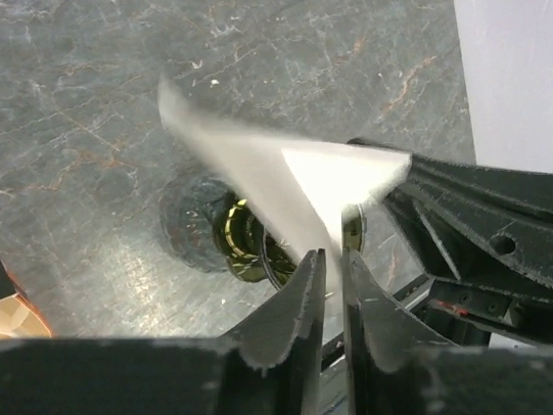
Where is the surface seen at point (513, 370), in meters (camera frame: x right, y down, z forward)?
(0.017, 0.012, 0.030)

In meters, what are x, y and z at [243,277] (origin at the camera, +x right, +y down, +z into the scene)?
(-0.026, 0.059, 0.384)

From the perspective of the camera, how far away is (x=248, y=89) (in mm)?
500

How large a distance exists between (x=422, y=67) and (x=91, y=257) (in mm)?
550

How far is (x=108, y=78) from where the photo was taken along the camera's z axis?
41.6 cm

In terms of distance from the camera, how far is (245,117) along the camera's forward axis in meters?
0.50

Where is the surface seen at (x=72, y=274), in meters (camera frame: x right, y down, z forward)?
(-0.174, 0.058, 0.408)

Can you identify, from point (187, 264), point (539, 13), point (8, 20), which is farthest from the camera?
point (539, 13)

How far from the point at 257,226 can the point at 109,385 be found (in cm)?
30.0

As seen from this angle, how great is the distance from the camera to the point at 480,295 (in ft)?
0.61

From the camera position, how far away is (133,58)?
0.43m

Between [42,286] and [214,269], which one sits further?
[214,269]

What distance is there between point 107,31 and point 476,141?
0.69 metres

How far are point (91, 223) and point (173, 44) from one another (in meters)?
0.19

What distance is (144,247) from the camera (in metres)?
0.44

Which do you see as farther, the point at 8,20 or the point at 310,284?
the point at 8,20

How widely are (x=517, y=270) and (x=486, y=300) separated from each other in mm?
37

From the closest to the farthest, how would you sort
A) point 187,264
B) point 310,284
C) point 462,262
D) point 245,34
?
point 310,284, point 462,262, point 187,264, point 245,34

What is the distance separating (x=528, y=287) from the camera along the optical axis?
159mm

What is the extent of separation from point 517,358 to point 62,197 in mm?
419

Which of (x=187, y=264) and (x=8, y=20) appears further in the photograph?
(x=187, y=264)

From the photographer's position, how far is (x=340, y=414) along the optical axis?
23.70 inches

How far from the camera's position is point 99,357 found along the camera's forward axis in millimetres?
35
